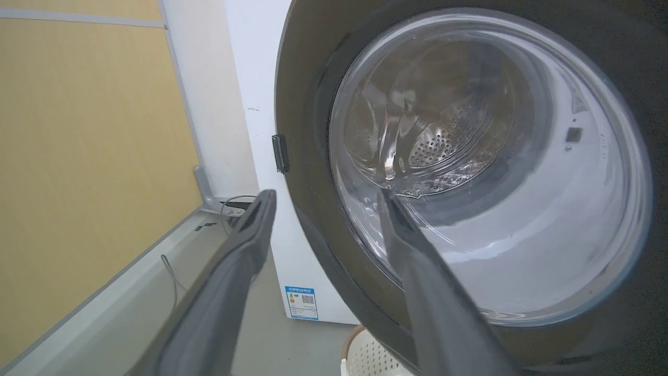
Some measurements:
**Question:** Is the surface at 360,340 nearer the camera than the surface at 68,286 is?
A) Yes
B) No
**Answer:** A

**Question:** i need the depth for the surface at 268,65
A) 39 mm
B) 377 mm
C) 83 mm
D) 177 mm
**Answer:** B

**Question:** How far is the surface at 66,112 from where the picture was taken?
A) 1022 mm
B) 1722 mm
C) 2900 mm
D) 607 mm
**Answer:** D

